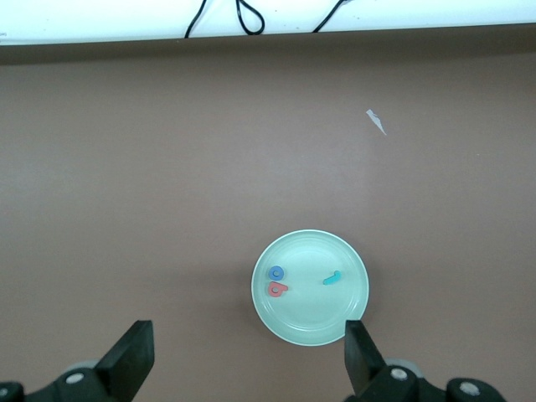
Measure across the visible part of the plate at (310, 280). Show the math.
True size ≈ 19.7 cm
Edges: (268, 328), (350, 246)
Size in the image = √((350 - 268)² + (328 - 246)²) = 116 px
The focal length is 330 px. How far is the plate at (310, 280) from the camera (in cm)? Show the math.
Depth = focal length · true size / size in the image = 330 · 19.7 / 116 = 56.0 cm
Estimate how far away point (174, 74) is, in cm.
59.5
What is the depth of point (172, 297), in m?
0.589
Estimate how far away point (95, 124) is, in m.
0.604
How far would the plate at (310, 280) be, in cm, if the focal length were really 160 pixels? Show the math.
Depth = focal length · true size / size in the image = 160 · 19.7 / 116 = 27.2 cm
